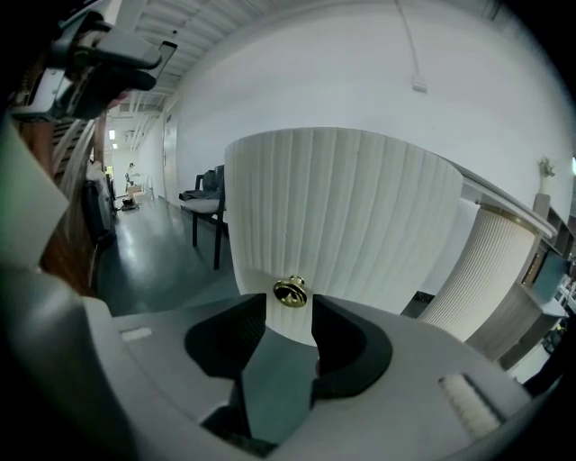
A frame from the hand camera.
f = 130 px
Side to side, the width of the brass knob is about 2 cm.
Along the camera's viewing axis, the brass knob is 10 cm out.
